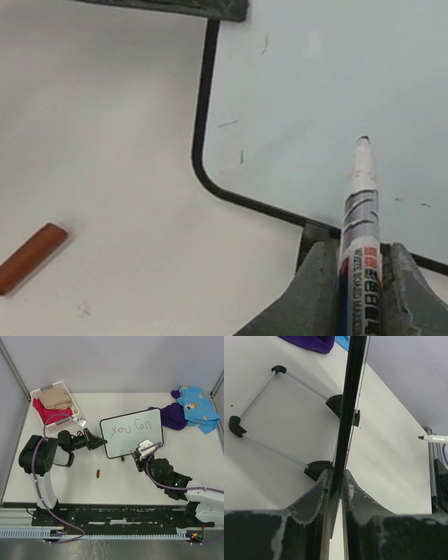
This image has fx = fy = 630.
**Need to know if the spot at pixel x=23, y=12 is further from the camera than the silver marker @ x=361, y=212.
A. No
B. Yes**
B. Yes

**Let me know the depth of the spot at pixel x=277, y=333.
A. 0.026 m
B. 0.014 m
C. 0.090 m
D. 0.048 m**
C. 0.090 m

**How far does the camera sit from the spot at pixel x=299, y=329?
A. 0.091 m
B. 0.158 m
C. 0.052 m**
A. 0.091 m

